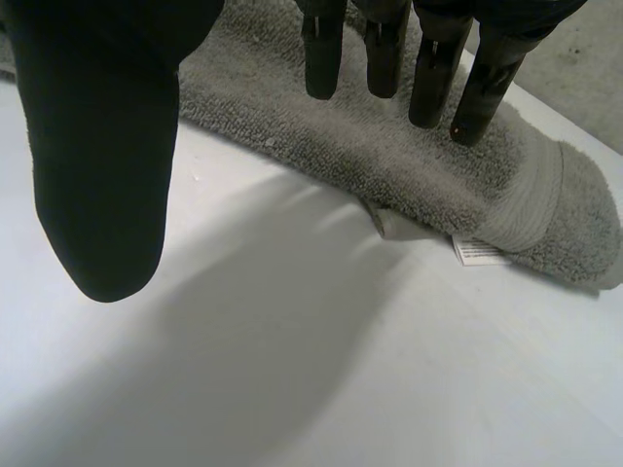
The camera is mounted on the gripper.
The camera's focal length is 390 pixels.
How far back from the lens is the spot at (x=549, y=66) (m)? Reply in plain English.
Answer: Relative to the camera, the spot at (x=549, y=66) sits at a depth of 0.59 m.
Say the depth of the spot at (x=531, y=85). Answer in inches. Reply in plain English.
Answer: The camera is separated from the spot at (x=531, y=85) by 24 in.
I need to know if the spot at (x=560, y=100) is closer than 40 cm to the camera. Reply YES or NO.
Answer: NO
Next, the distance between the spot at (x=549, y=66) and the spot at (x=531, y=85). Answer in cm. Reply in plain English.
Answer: A straight line from the spot at (x=549, y=66) to the spot at (x=531, y=85) would be 3 cm long.
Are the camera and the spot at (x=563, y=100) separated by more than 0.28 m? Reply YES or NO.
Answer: YES
